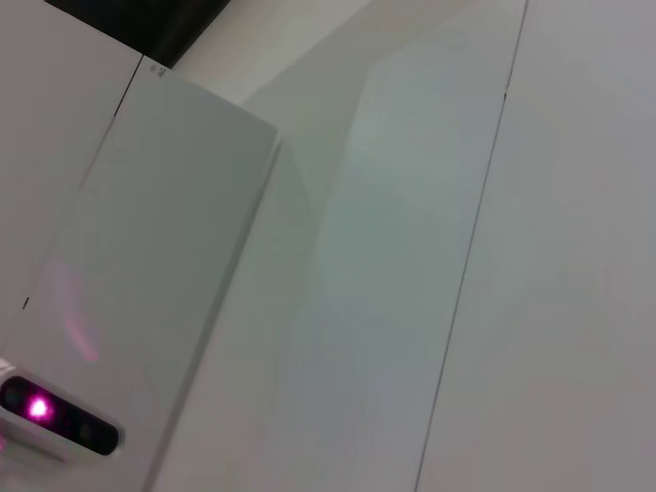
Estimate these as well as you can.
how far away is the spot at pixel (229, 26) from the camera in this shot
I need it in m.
2.08

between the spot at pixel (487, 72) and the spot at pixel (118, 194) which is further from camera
spot at pixel (118, 194)

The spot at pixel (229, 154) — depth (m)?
1.33

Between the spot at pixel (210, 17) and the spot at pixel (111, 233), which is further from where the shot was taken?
spot at pixel (210, 17)

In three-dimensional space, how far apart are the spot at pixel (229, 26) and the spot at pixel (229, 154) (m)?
0.93

